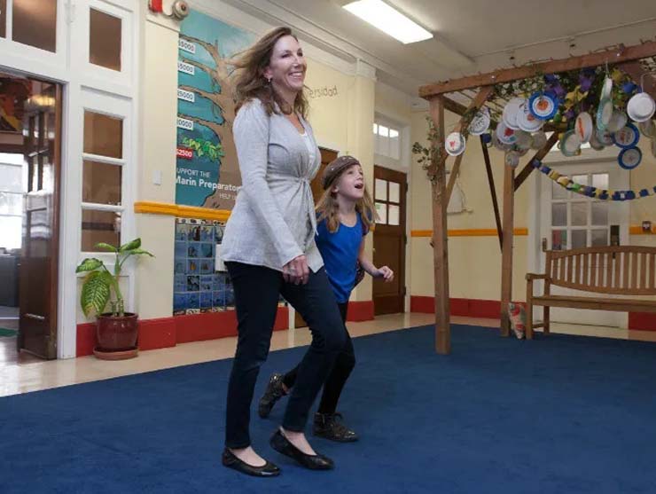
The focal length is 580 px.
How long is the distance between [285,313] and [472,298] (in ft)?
9.52

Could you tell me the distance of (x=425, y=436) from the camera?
7.65 ft

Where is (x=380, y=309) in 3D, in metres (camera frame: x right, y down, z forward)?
(0.68, 0.81, 7.45)

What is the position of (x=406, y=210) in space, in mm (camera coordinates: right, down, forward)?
(1074, -497, 7941)

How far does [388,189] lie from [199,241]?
3412 millimetres

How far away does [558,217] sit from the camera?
22.7 ft

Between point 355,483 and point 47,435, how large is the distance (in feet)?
4.18

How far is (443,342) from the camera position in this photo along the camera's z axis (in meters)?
4.48

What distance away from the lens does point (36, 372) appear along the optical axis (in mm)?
3570

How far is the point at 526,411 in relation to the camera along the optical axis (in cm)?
278

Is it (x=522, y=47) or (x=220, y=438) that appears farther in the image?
(x=522, y=47)

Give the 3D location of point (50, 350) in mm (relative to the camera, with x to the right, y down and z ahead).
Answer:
(-1906, 713, 3992)

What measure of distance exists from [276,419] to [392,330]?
11.1 ft

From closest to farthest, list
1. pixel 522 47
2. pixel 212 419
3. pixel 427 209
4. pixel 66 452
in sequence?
pixel 66 452
pixel 212 419
pixel 522 47
pixel 427 209

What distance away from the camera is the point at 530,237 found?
7023 millimetres

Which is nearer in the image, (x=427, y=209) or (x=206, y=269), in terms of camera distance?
(x=206, y=269)

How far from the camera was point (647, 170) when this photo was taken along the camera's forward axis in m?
6.30

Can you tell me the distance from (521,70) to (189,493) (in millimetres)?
3727

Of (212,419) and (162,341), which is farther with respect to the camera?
(162,341)

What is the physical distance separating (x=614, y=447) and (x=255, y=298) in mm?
1563

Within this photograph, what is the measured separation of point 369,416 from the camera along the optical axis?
2.62 meters

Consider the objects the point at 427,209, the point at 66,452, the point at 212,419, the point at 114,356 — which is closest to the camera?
the point at 66,452

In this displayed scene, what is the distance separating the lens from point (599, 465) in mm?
2053
